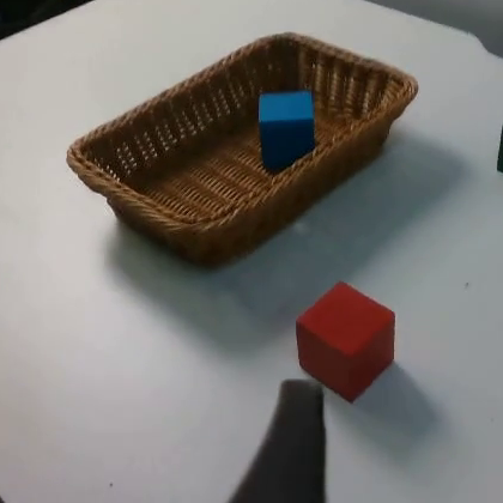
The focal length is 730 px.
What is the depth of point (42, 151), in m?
0.771
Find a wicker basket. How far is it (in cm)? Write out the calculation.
Pixel: (176, 168)
Opposite edges: (120, 218), (392, 68)
Apparent size = √((392 − 120)² + (218 − 68)²) = 311 px
True size ≈ 29.6 cm
Distance = focal length × true size ÷ apparent size = 730 × 29.6 ÷ 311 = 69.5 cm
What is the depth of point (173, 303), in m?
0.589
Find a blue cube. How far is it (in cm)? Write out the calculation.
Pixel: (285, 113)
Opposite edges: (260, 132), (313, 130)
Apparent size = √((313 − 260)² + (132 − 130)²) = 53 px
True size ≈ 4.8 cm
Distance = focal length × true size ÷ apparent size = 730 × 4.8 ÷ 53 = 66.1 cm
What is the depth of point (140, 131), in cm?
68.9
